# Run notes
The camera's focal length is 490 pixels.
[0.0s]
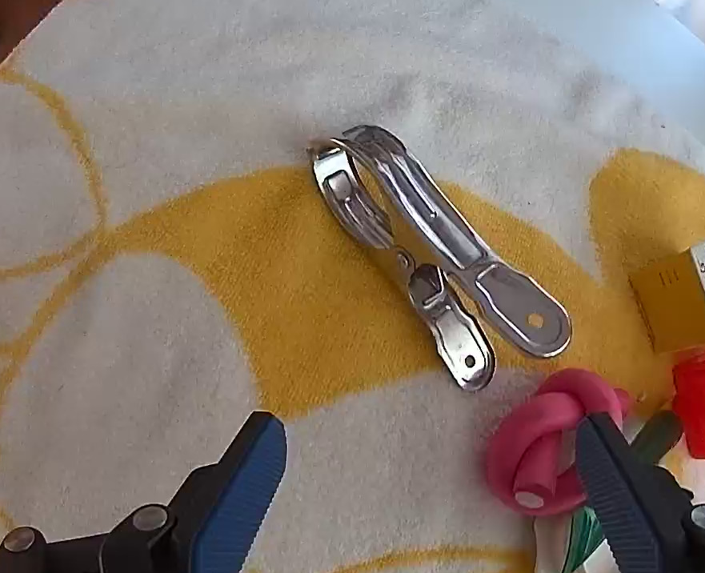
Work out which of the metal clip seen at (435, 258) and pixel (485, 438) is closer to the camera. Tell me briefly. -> Should be the metal clip seen at (435, 258).
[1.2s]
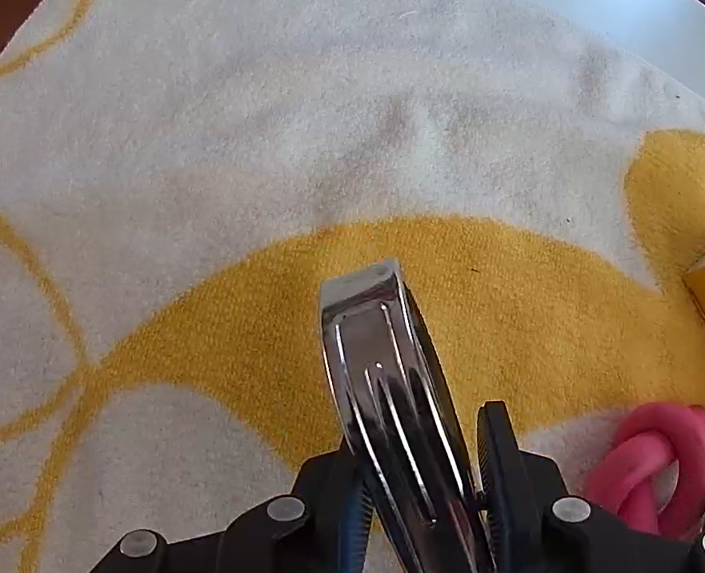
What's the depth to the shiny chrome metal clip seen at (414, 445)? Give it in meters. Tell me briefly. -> Maybe 0.089 metres.
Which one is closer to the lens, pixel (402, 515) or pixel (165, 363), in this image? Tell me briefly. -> Pixel (402, 515), by the look of it.
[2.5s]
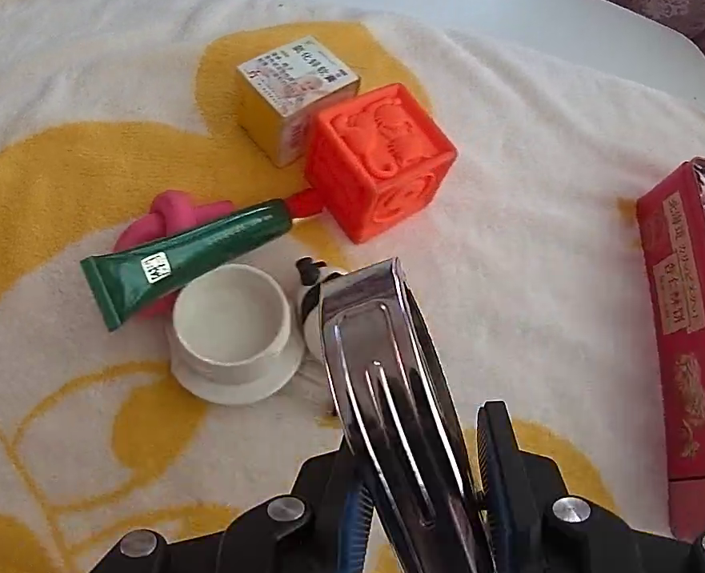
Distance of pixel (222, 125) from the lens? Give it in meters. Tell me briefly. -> Pixel (222, 125) sits about 0.272 metres away.
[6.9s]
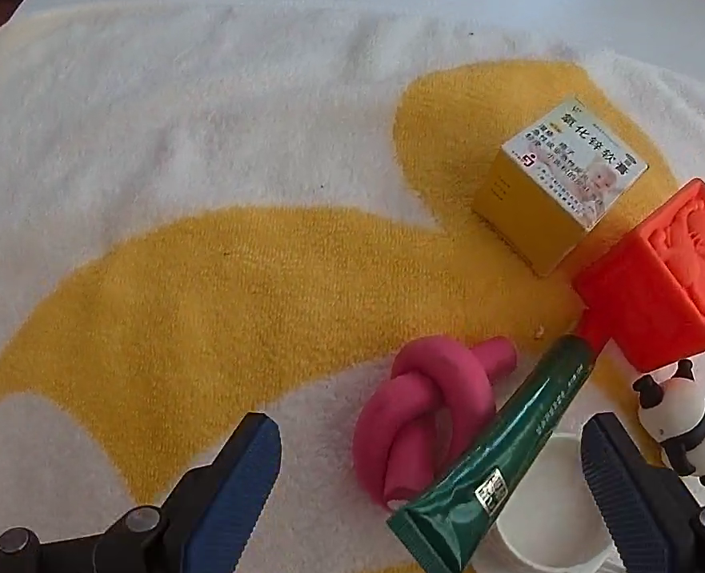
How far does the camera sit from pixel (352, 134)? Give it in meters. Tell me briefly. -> It's 0.218 metres away.
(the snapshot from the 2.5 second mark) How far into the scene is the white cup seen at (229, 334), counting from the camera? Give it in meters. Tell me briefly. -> About 0.205 metres.
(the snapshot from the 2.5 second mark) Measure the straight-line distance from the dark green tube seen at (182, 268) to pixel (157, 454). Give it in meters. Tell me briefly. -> roughly 0.086 metres
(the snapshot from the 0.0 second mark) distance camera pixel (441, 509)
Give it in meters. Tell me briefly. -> Estimated at 0.175 metres.
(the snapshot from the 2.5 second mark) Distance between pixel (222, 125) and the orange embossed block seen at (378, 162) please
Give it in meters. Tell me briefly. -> My estimate is 0.109 metres.
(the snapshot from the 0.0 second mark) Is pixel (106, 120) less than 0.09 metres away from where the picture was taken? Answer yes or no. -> No.
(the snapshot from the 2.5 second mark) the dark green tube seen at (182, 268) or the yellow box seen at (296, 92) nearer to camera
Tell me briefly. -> The dark green tube is closer.
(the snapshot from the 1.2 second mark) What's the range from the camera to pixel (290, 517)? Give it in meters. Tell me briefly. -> It's 0.077 metres away.
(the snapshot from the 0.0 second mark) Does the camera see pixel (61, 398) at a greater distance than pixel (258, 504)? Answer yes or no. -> Yes.
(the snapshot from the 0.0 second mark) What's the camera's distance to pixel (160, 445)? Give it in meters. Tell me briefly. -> Maybe 0.163 metres.
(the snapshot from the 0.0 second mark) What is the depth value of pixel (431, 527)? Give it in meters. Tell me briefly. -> About 0.172 metres.
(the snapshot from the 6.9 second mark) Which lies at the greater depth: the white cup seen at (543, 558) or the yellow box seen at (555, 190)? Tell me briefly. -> The yellow box is the more distant one.
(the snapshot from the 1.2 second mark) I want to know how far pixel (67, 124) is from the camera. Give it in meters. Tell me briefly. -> 0.160 metres from the camera.
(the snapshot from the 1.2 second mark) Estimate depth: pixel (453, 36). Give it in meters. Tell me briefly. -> Looks like 0.200 metres.
